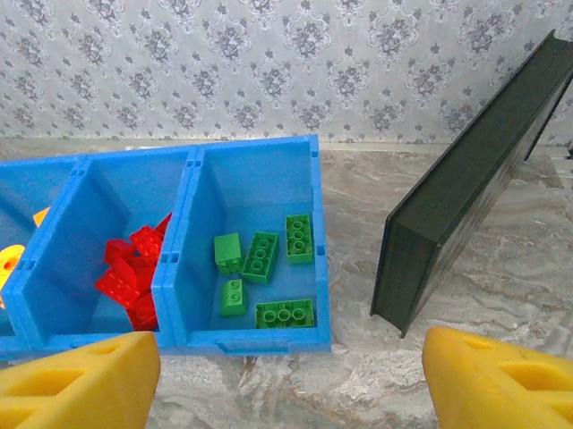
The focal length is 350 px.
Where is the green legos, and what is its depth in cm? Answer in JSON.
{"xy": [261, 256], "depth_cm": 44.4}
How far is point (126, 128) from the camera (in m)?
0.670
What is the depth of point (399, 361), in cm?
36.2
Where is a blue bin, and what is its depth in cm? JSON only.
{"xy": [255, 174], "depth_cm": 47.0}
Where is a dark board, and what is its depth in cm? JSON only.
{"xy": [466, 179], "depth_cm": 27.8}
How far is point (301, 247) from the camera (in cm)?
44.4
